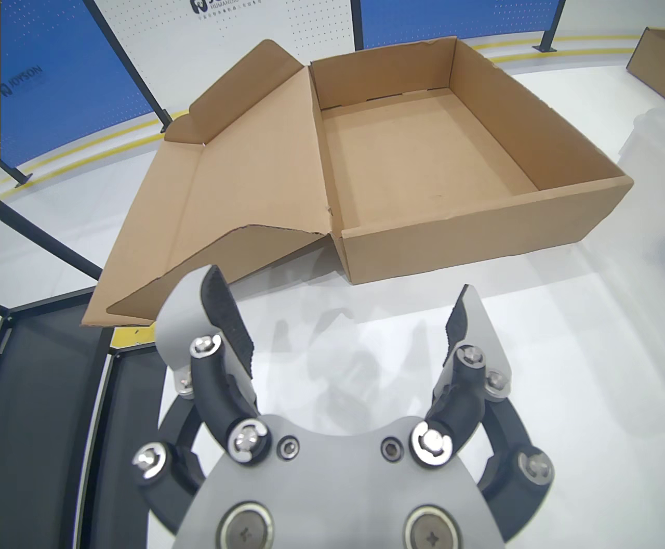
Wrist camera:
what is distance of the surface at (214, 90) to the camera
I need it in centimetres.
about 34.7cm
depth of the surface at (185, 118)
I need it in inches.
about 14.6in
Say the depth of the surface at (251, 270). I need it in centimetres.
about 19.6cm
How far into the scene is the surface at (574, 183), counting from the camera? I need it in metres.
about 0.203m
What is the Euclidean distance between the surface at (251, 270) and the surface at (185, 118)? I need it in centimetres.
about 33.9cm
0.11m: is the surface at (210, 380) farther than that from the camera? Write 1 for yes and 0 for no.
0
